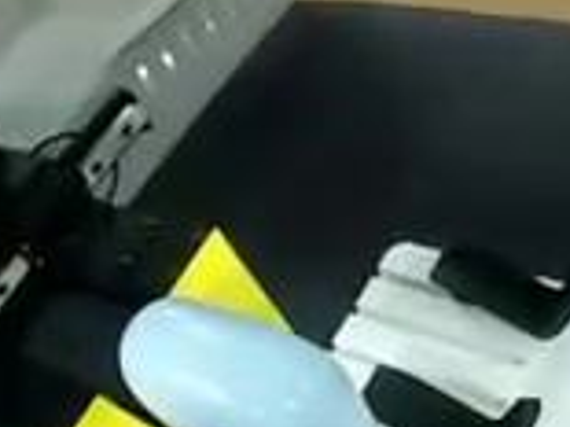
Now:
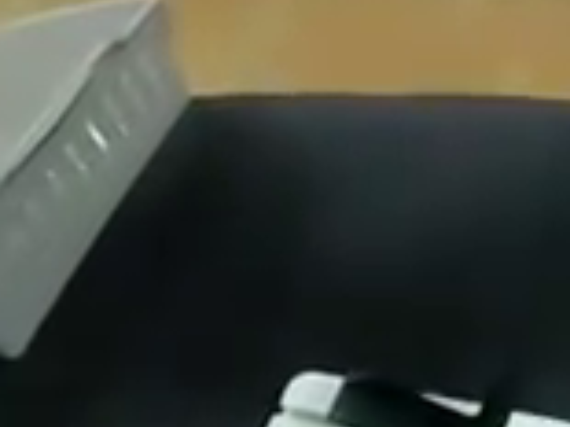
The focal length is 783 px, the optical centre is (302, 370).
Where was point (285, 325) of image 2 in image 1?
[384, 201]
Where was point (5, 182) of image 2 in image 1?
[125, 50]
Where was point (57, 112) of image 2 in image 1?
out of view
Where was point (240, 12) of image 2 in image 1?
out of view
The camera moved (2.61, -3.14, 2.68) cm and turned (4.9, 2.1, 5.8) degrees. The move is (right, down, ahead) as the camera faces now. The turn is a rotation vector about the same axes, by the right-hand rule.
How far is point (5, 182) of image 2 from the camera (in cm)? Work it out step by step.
Same point in image 1: (125, 50)
Lens distortion: too large to triangulate
Depth ≈ 36.7 cm
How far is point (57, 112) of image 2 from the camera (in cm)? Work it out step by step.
Same point in image 1: out of view, so can't triangulate
Depth ≈ 38.2 cm
